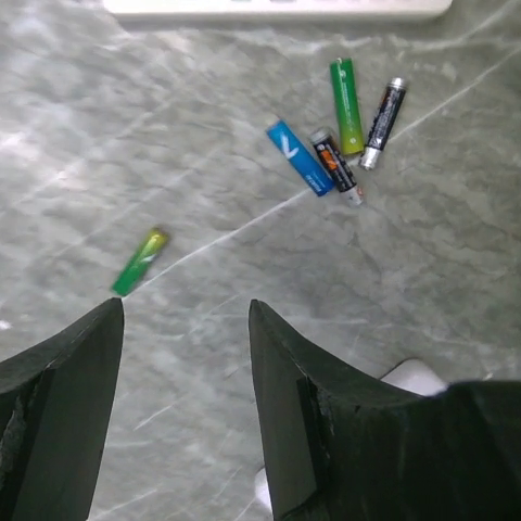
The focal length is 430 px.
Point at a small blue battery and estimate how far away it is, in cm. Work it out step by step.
Location: (283, 138)
Endpoints: (272, 124), (327, 191)
Apparent span = √((327 − 272)² + (191 − 124)²) = 87 px
True span ≈ 4.3 cm
Depth = focal length × true span ÷ apparent span = 430 × 4.3 ÷ 87 = 21.3 cm
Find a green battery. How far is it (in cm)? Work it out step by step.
Location: (341, 67)
Endpoints: (340, 58), (353, 153)
Apparent span = √((353 − 340)² + (153 − 58)²) = 96 px
True span ≈ 4.4 cm
Depth = focal length × true span ÷ apparent span = 430 × 4.4 ÷ 96 = 19.7 cm
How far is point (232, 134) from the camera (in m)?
0.216
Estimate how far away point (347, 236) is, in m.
0.229
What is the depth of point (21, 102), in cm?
21.7
